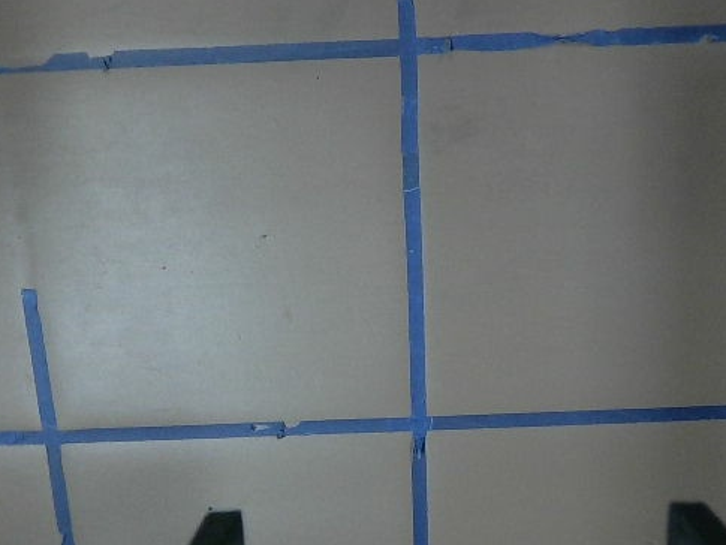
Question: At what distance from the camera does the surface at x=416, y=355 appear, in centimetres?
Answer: 45.1 cm

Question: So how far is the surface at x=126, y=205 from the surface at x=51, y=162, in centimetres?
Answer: 5.1 cm

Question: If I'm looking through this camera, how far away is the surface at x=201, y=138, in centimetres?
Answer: 42.8 cm

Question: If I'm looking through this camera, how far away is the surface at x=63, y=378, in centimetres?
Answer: 46.6 cm

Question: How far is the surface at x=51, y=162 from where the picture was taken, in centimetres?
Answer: 43.6 cm

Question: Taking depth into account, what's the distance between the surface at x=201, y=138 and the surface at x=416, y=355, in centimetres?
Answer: 19.1 cm

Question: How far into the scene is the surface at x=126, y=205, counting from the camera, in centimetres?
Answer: 43.9 cm

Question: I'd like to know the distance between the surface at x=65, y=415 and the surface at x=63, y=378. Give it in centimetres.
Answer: 2.6 cm

